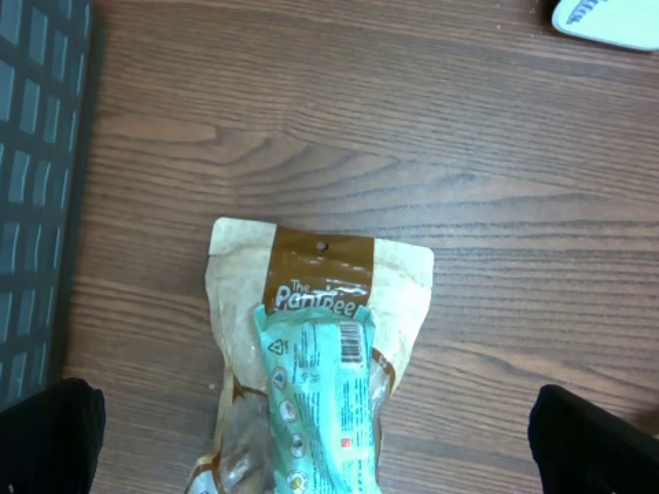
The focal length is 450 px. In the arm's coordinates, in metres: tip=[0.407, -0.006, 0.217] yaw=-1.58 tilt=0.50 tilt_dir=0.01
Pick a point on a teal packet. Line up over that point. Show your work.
Teal packet: pixel (315, 340)
Going straight down, the gripper lands at: (311, 314)
Gap right in the picture ≈ 0.001 m
Gap up in the picture ≈ -0.015 m
Picture right, in the arm's axes = (cos(yaw), sin(yaw)) = (cos(-1.58), sin(-1.58)) = (-0.009, -1.000)
Picture up, in the arm's axes = (-sin(yaw), cos(yaw)) = (1.000, -0.009)
Move = gap right × picture right + gap up × picture up = 0.001 × (-0.009, -1.000) + (-0.015) × (1.000, -0.009) = (-0.015, -0.001) m
Goal = tip + move = (0.407, -0.006) + (-0.015, -0.001) = (0.392, -0.007) m
Length of the move = √((-0.015)² + (-0.001)²) = 0.015 m
Lined up to begin with (within 0.02 m)? 0.015 < 0.02, so yes
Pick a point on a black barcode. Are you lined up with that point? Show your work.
Black barcode: pixel (352, 328)
Going straight down, the gripper lands at: (311, 314)
Gap right in the picture ≈ 0.024 m
Gap up in the picture ≈ -0.008 m
Picture right, in the arm's axes = (cos(yaw), sin(yaw)) = (cos(-1.58), sin(-1.58)) = (-0.009, -1.000)
Picture up, in the arm's axes = (-sin(yaw), cos(yaw)) = (1.000, -0.009)
Move = gap right × picture right + gap up × picture up = 0.024 × (-0.009, -1.000) + (-0.008) × (1.000, -0.009) = (-0.008, -0.024) m
Goal = tip + move = (0.407, -0.006) + (-0.008, -0.024) = (0.399, -0.030) m
Length of the move = √((-0.008)² + (-0.024)²) = 0.025 m
Lined up (within 0.02 m)? 0.025 ≥ 0.02, so no
